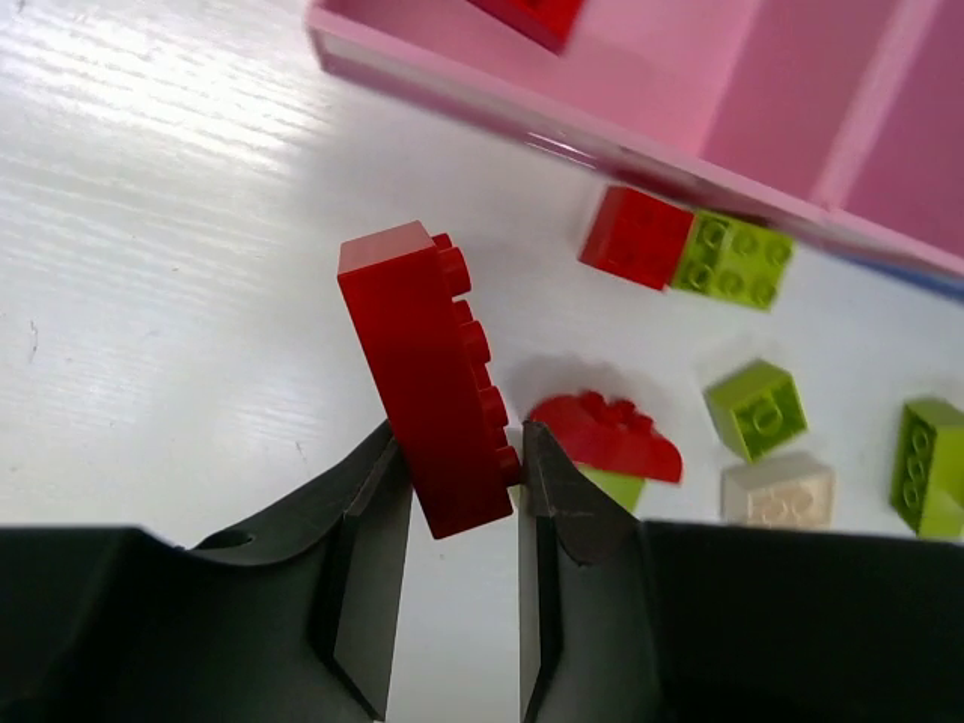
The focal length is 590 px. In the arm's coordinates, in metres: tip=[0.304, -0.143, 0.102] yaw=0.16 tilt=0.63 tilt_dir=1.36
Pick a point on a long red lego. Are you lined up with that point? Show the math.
Long red lego: pixel (430, 377)
Going straight down, the gripper lands at: (457, 433)
Offset right in the picture ≈ -0.011 m
Offset up in the picture ≈ 0.023 m
Picture right, in the arm's axes = (cos(yaw), sin(yaw)) = (cos(0.16), sin(0.16)) = (0.987, 0.159)
Picture up, in the arm's axes = (-sin(yaw), cos(yaw)) = (-0.159, 0.987)
Move = offset right * picture right + offset up * picture up = -0.011 * (0.987, 0.159) + 0.023 * (-0.159, 0.987) = (-0.015, 0.021) m
New position = tip + move = (0.304, -0.143) + (-0.015, 0.021) = (0.289, -0.122) m
Length of the move = sqrt((-0.015)^2 + 0.021^2) = 0.026 m
Lined up (within 0.02 m)? 0.026 >= 0.02, so no
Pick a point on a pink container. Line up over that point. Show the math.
Pink container: pixel (663, 91)
Going straight down, the gripper lands at: (457, 433)
Offset right in the picture ≈ 0.096 m
Offset up in the picture ≈ 0.095 m
Picture right, in the arm's axes = (cos(yaw), sin(yaw)) = (cos(0.16), sin(0.16)) = (0.987, 0.159)
Picture up, in the arm's axes = (-sin(yaw), cos(yaw)) = (-0.159, 0.987)
Move = offset right * picture right + offset up * picture up = 0.096 * (0.987, 0.159) + 0.095 * (-0.159, 0.987) = (0.080, 0.109) m
New position = tip + move = (0.304, -0.143) + (0.080, 0.109) = (0.384, -0.034) m
Length of the move = sqrt(0.080^2 + 0.109^2) = 0.135 m
Lined up before the move (within 0.02 m)? 0.135 >= 0.02, so no
